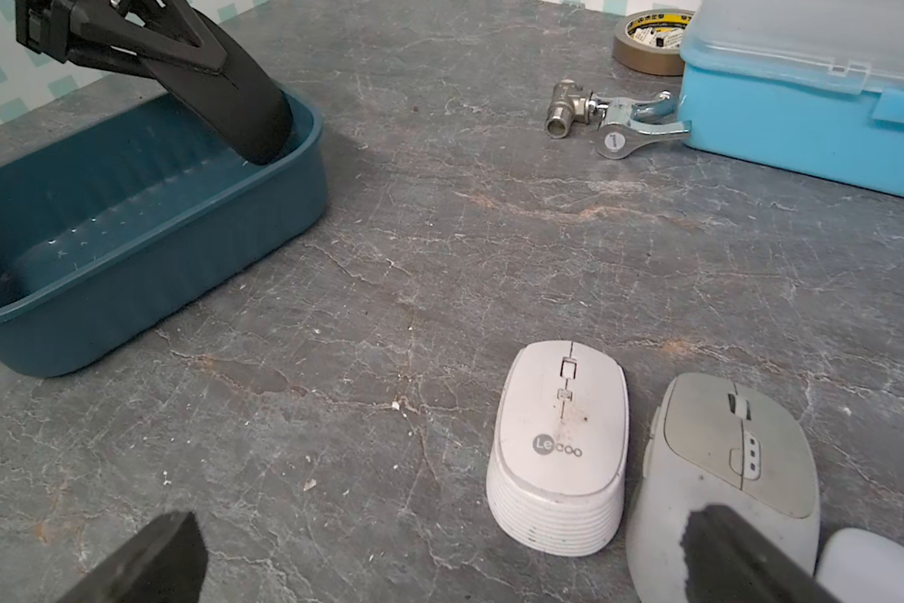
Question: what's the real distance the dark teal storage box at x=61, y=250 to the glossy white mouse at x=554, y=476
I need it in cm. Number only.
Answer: 39.3

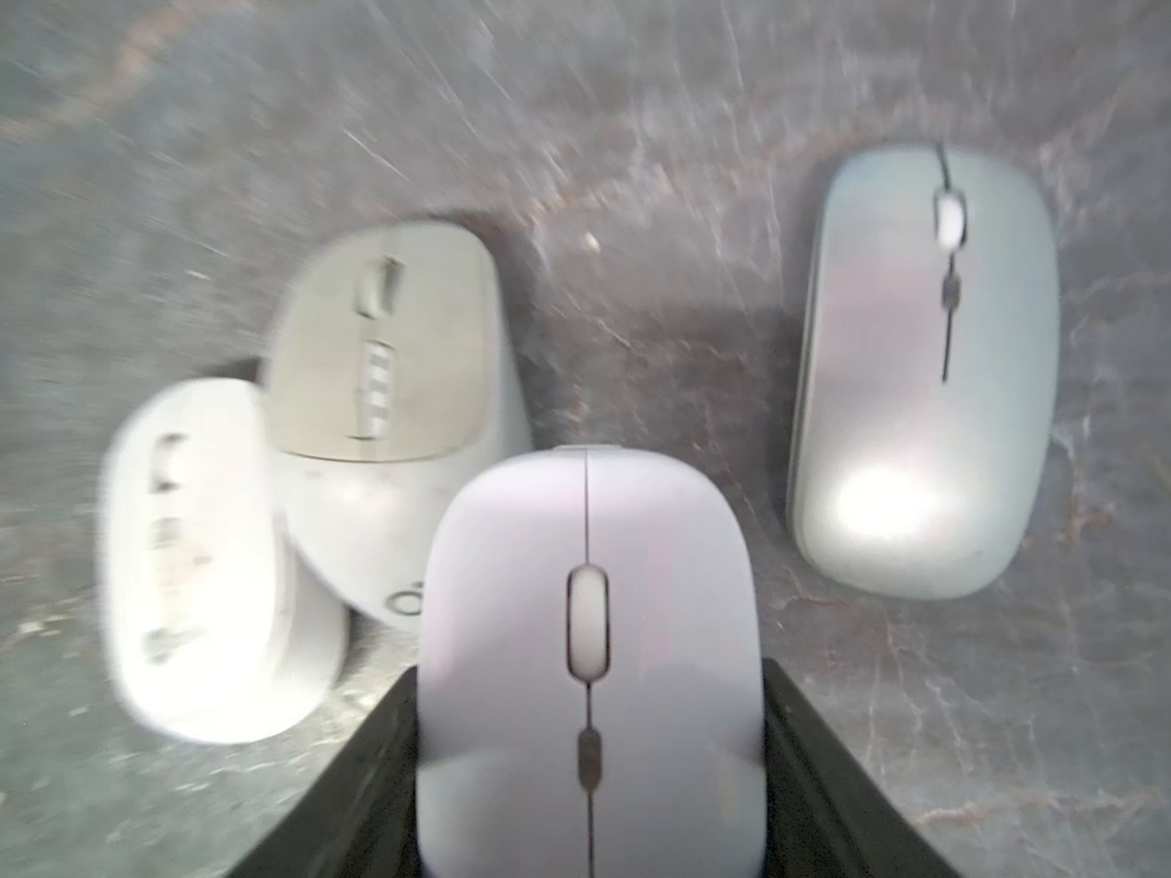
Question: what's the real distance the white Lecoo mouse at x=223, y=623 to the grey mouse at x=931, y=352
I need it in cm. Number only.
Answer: 19.0

